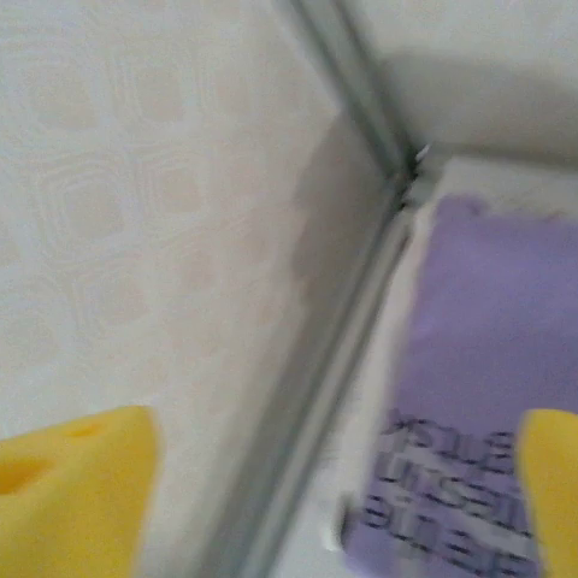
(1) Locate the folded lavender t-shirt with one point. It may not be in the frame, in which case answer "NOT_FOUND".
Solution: column 553, row 313
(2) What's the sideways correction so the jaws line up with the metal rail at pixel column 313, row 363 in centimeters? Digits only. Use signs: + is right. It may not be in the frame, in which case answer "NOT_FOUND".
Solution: -2
